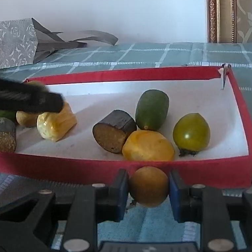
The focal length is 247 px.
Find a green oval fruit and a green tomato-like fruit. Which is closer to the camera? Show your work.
Green oval fruit: at (151, 109), depth ≈ 24.5 cm
Green tomato-like fruit: at (191, 132), depth ≈ 21.9 cm
Depths: 21.9 < 24.5
Answer: green tomato-like fruit
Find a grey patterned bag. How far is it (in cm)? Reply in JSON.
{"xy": [0, 43], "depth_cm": 55.0}
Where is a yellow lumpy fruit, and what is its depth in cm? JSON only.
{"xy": [148, 146], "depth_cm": 20.8}
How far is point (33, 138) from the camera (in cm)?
27.7
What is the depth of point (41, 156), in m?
0.194
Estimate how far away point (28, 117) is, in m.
0.287
